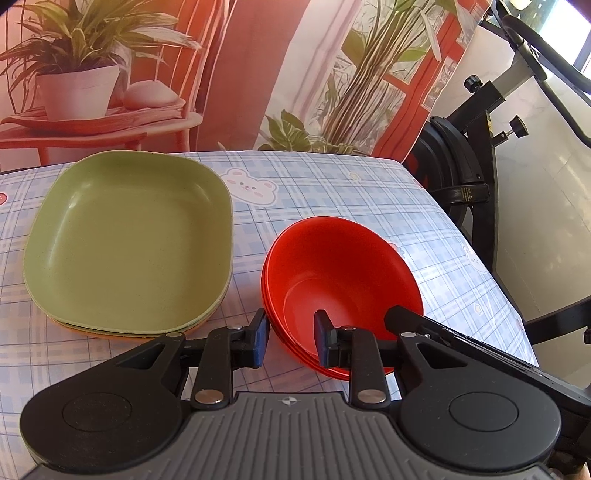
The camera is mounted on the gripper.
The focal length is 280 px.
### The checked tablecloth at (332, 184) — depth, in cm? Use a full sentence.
From where the picture was taken, the checked tablecloth at (332, 184) is about 34.1 cm away.

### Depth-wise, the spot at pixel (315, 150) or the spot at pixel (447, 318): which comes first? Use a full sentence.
Depth-wise, of the spot at pixel (315, 150) and the spot at pixel (447, 318), the nearer is the spot at pixel (447, 318).

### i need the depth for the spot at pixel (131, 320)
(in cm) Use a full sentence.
In this image, the depth of the spot at pixel (131, 320) is roughly 15.5 cm.

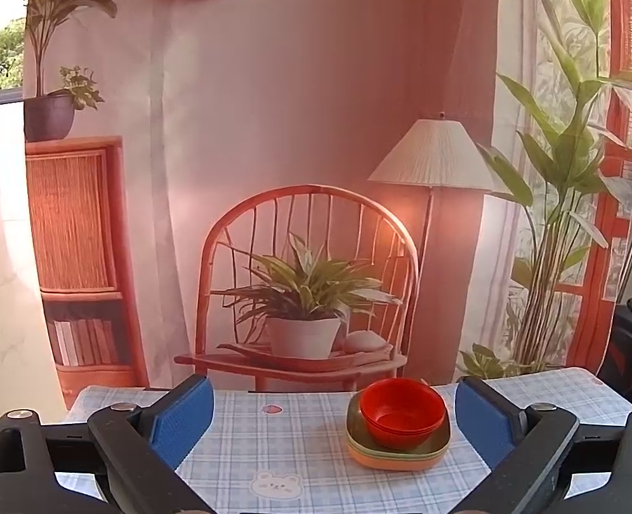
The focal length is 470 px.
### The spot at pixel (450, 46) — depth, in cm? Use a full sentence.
From where the picture was taken, the spot at pixel (450, 46) is about 75.1 cm away.

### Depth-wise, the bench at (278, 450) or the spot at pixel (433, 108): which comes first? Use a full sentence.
Depth-wise, of the bench at (278, 450) and the spot at pixel (433, 108), the nearer is the bench at (278, 450).

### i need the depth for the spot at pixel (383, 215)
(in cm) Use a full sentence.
In this image, the depth of the spot at pixel (383, 215) is roughly 84.1 cm.

